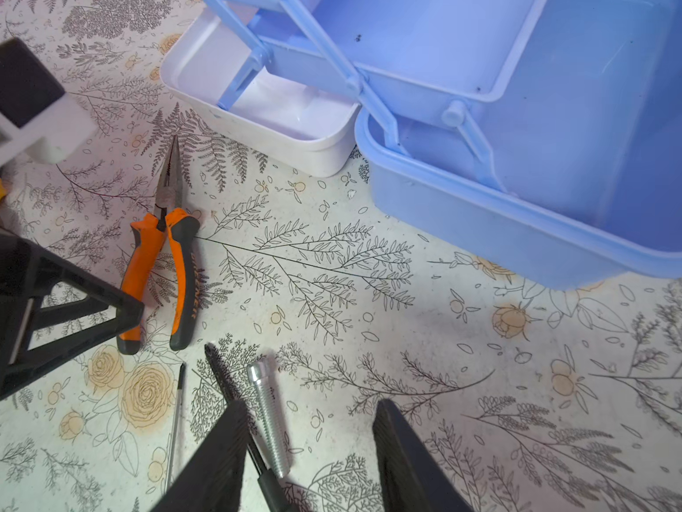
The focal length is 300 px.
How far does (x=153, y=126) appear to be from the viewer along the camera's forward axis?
0.878 feet

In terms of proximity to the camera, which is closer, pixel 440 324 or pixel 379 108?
pixel 379 108

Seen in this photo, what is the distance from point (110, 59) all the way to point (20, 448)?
0.355 m

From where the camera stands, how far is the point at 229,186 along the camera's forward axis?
9.42 inches

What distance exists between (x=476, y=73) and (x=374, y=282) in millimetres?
122

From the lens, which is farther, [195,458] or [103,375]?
[103,375]

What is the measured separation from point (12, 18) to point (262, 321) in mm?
541

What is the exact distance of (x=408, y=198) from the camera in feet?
0.594

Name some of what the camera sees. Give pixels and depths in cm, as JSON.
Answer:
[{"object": "screwdriver", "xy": [220, 367], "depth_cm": 19.5}, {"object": "silver wrench", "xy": [268, 413], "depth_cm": 18.1}]

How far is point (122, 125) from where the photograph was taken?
0.893 ft

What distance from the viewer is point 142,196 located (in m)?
0.244

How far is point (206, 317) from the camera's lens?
206 millimetres

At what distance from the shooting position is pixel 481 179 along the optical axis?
158mm

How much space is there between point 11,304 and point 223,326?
0.367ft

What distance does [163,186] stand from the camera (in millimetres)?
232

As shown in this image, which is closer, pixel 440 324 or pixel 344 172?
pixel 440 324

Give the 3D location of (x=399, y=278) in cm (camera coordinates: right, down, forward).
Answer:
(3.8, 1.4, 20.4)

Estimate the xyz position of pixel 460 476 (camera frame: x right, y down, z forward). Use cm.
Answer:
(6.3, 11.1, 16.9)
